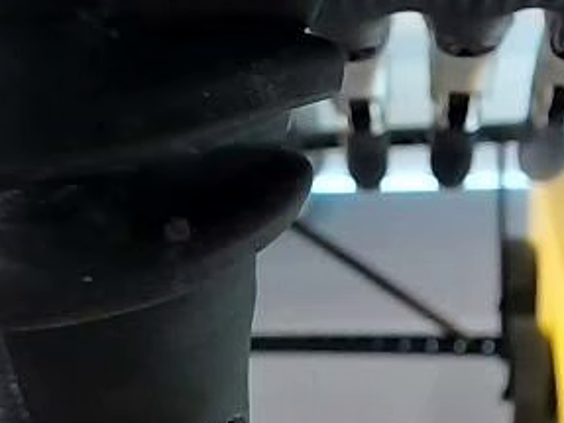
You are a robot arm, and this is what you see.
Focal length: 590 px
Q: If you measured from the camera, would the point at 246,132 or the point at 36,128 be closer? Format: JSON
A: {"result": "point at 36,128"}
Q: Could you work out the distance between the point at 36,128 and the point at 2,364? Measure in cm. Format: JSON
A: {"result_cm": 5.4}
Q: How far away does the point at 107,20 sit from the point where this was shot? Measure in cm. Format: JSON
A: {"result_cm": 8.4}
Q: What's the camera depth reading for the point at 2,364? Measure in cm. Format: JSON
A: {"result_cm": 11.8}
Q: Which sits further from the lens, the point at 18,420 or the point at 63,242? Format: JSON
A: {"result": "point at 18,420"}
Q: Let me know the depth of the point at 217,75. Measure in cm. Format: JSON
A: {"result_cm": 9.2}
